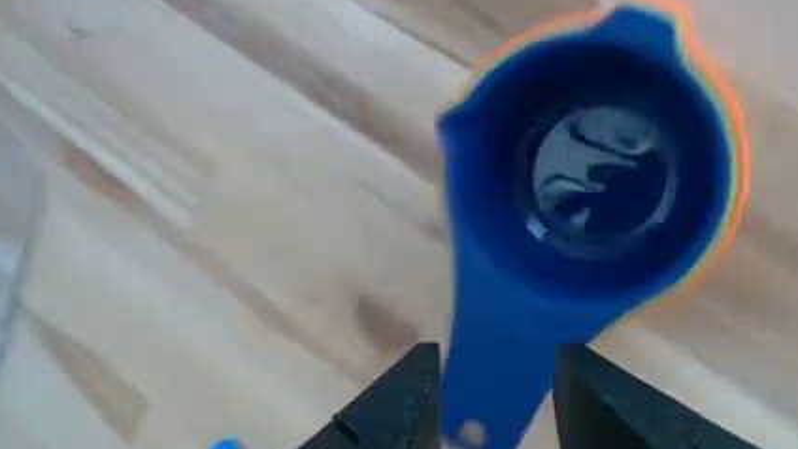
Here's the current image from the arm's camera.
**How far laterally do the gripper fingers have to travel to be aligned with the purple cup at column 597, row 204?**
I'd say 3.9 cm to the right.

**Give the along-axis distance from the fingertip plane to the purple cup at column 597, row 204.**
The purple cup at column 597, row 204 is 10.4 cm ahead.

